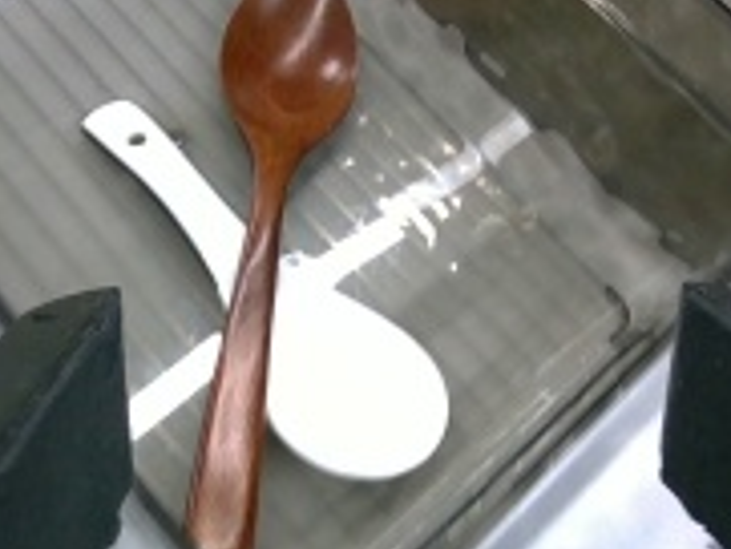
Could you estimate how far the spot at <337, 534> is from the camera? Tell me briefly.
From the viewpoint of this photo, the spot at <337, 534> is 22.2 centimetres away.
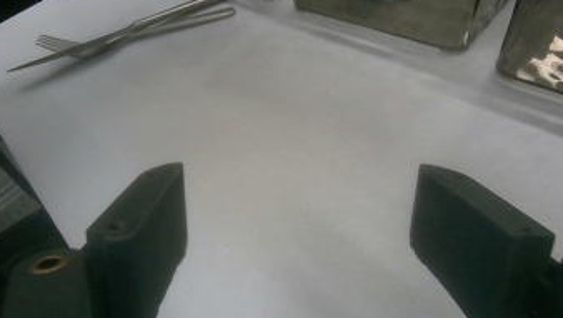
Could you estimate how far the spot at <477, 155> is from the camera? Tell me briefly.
From the viewpoint of this photo, the spot at <477, 155> is 19.6 centimetres away.
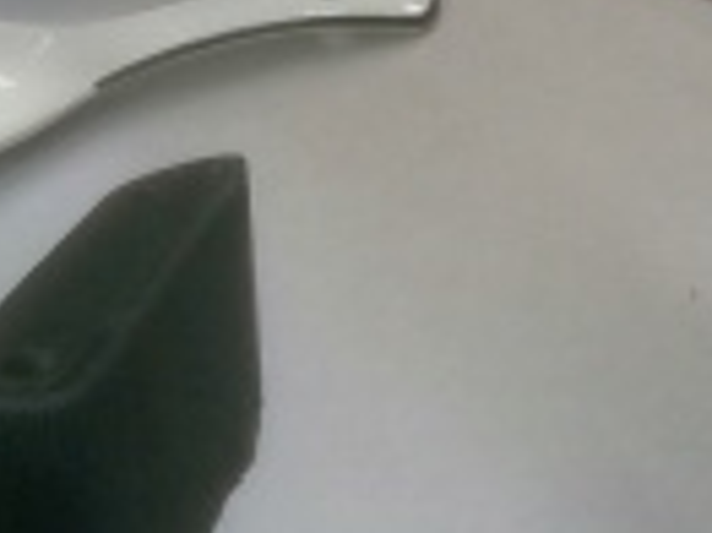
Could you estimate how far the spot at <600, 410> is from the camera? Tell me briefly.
From the viewpoint of this photo, the spot at <600, 410> is 18.1 centimetres away.
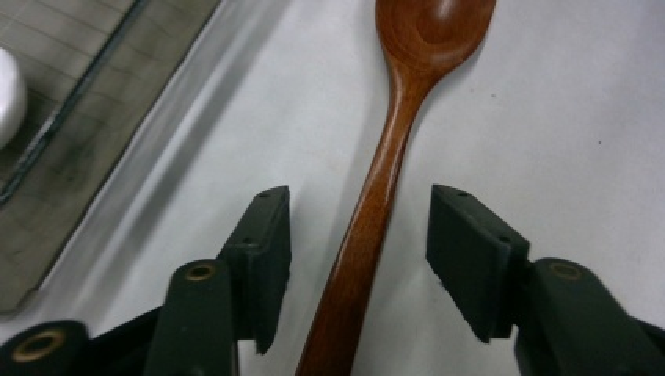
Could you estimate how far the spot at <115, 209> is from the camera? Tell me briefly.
From the viewpoint of this photo, the spot at <115, 209> is 11.5 centimetres away.
